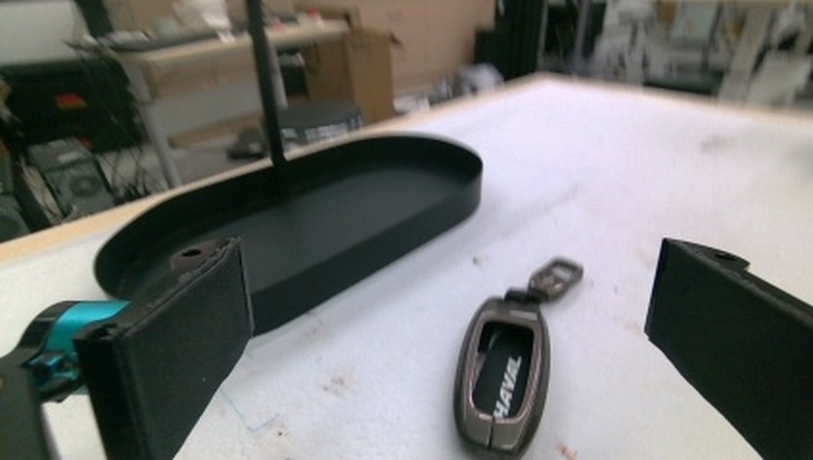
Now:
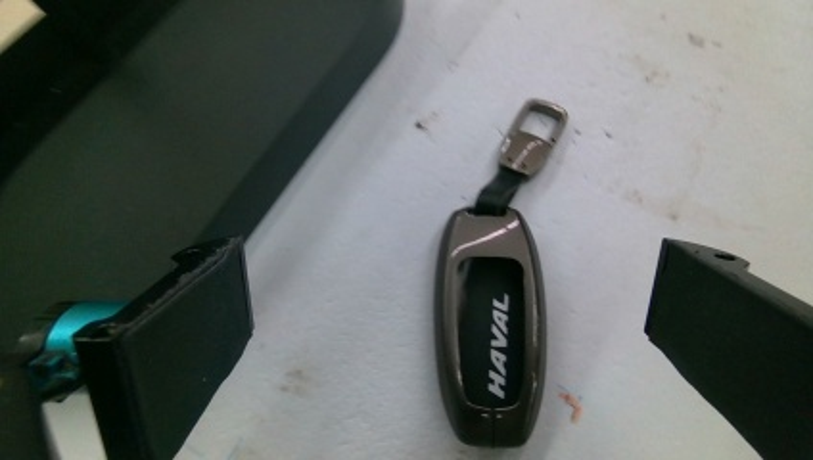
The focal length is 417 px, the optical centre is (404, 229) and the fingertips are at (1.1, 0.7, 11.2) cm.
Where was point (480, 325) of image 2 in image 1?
[495, 372]
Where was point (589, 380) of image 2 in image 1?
[586, 442]
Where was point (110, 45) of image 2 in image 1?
[291, 190]
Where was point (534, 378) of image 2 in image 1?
[531, 405]
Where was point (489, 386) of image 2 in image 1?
[495, 412]
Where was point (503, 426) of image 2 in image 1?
[500, 434]
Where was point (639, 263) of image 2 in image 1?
[635, 368]
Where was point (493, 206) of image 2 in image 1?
[518, 292]
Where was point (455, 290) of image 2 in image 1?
[478, 342]
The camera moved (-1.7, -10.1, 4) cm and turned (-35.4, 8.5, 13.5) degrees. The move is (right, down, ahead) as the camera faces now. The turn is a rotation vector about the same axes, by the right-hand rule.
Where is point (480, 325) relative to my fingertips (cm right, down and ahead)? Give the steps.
Match in image 1: (495, 372)
Lens distortion: small
Corrected for the turn = (495, 372) rotated by (35.4, -8.5, -13.5) degrees = (429, 90)
Disparity in y = 90 - 325 = -235 px
Pixels from centre = 90 - 229 = -139 px
Depth = (focal length * move down - pixels from centre * move ahead) / disparity = (417 * (-10.1) - (-139) * 4) / (-235) = (-4211.7 - (-556)) / (-235) = -3655.7 / (-235) = 15.6 cm
Right of the camera = (x - centre x) * depth / focal length = (480 - 404) * 15.6 / 417 = 2.8 cm
Down from the camera = (y - centre y) * depth / focal length = (325 - 229) * 15.6 / 417 = 3.6 cm
Offset = (right, down, depth) - fingertips = (2.8, 3.6, 15.6) - (1.1, 0.7, 11.2) = (1.7, 2.9, 4.4) cm
Would the fingertips close on that exact spot? no
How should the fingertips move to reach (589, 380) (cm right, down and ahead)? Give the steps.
Match in image 1: (586, 442)
Lens distortion: small
Corrected for the turn = (586, 442) rotated by (35.4, -8.5, -13.5) degrees = (515, 131)
Disparity in y = 131 - 380 = -249 px
Pixels from centre = 131 - 229 = -98 px
Depth = (focal length * move down - pixels from centre * move ahead) / disparity = (417 * (-10.1) - (-98) * 4) / (-249) = (-4211.7 - (-392)) / (-249) = -3819.7 / (-249) = 15.3 cm
Right of the camera = (x - centre x) * depth / focal length = (589 - 404) * 15.3 / 417 = 6.8 cm
Down from the camera = (y - centre y) * depth / focal length = (380 - 229) * 15.3 / 417 = 5.5 cm
Offset = (right, down, depth) - fingertips = (6.8, 5.5, 15.3) - (1.1, 0.7, 11.2) = (5.7, 4.8, 4.1) cm
Would the fingertips close on that exact spot? no
